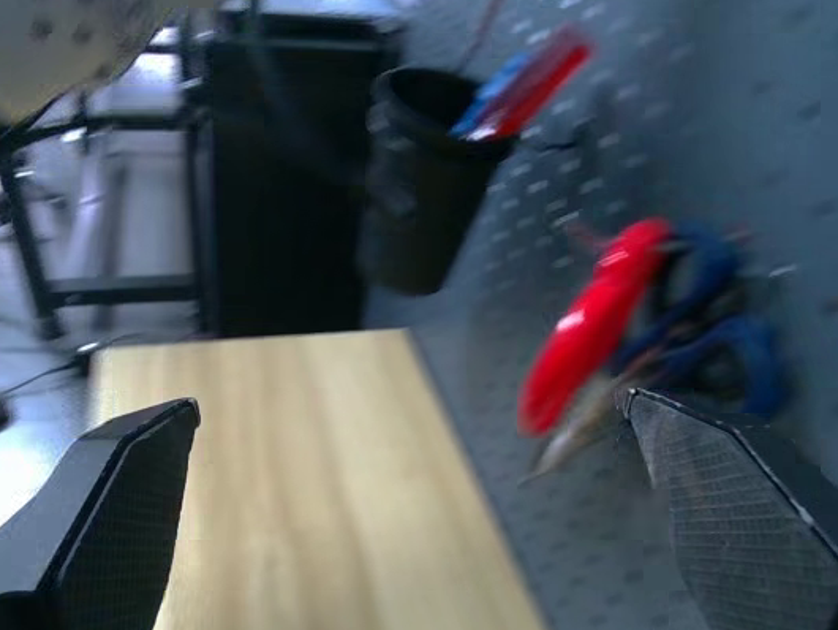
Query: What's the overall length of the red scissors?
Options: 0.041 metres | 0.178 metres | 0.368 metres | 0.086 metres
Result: 0.086 metres
